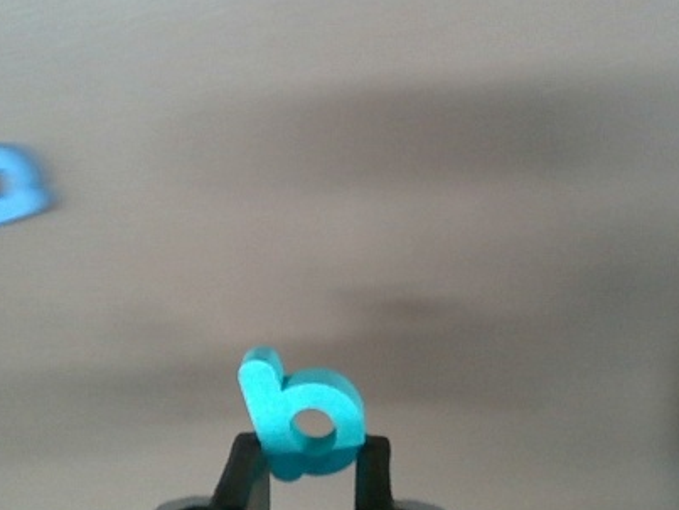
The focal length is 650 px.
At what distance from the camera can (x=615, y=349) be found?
236mm

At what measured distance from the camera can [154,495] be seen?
0.822 ft

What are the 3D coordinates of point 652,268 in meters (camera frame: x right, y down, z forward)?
(0.110, 0.005, 0.226)

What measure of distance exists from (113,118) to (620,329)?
0.188 meters

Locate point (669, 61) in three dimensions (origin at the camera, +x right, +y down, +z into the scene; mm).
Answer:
(106, -62, 202)

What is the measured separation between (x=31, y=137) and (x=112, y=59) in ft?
0.118

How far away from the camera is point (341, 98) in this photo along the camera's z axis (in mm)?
204

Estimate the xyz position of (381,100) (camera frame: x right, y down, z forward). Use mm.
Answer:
(13, -49, 205)

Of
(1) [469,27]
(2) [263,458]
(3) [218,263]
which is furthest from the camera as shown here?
(3) [218,263]

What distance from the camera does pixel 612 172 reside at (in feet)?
0.702

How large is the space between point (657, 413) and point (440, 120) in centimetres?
14.2

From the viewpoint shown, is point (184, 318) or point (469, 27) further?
point (184, 318)

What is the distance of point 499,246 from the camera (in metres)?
0.222

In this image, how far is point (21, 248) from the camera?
8.53 inches

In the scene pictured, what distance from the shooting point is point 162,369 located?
23.3 cm

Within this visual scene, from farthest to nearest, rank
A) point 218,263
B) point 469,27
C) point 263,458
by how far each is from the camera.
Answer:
point 218,263
point 469,27
point 263,458

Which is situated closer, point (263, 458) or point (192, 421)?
point (263, 458)

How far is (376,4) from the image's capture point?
0.640 feet

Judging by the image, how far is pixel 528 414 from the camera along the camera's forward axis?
24.4 cm

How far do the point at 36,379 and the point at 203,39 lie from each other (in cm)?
13.2

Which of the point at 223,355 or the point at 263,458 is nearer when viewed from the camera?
the point at 263,458

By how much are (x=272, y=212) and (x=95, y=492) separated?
0.423 ft

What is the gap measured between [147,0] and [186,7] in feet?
0.038
